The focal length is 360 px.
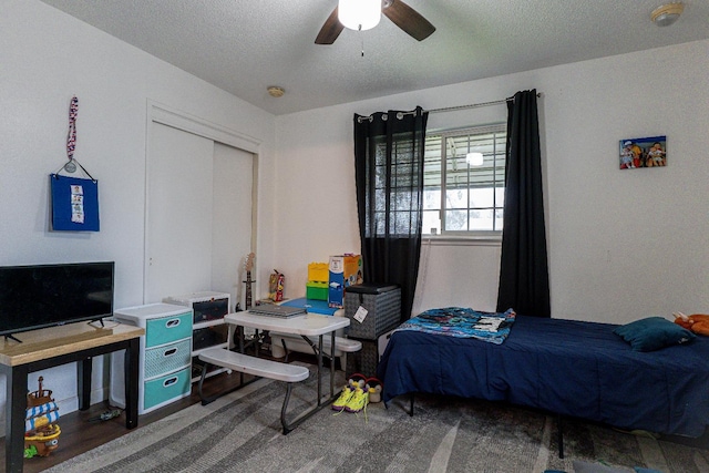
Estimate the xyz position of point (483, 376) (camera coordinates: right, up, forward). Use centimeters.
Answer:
(75, -81, 212)

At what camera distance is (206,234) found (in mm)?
3402

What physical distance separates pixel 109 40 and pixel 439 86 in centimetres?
265

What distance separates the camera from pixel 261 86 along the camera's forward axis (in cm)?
341

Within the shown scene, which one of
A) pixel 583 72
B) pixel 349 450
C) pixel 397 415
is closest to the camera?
pixel 349 450

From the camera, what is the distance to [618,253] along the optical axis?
273cm

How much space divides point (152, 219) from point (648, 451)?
11.9ft

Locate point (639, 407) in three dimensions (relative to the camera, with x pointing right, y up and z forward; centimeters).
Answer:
(142, -85, 181)

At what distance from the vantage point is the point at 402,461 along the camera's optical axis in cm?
191

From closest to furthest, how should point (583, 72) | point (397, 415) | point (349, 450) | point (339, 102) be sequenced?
1. point (349, 450)
2. point (397, 415)
3. point (583, 72)
4. point (339, 102)

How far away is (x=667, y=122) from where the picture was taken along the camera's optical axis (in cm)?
261

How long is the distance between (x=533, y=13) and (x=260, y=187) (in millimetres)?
2899

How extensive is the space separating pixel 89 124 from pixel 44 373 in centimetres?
164

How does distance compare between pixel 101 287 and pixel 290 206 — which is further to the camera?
pixel 290 206

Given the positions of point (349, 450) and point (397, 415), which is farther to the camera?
point (397, 415)

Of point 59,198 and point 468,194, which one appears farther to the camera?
point 468,194

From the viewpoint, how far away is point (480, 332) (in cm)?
230

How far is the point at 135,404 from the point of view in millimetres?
2205

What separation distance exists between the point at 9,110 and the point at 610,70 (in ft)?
13.3

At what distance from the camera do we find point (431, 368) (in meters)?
2.24

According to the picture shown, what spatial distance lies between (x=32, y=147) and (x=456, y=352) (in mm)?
2863

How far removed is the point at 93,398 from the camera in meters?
2.53

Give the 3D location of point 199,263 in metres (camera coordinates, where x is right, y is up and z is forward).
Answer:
(-1.42, -0.24, 3.33)
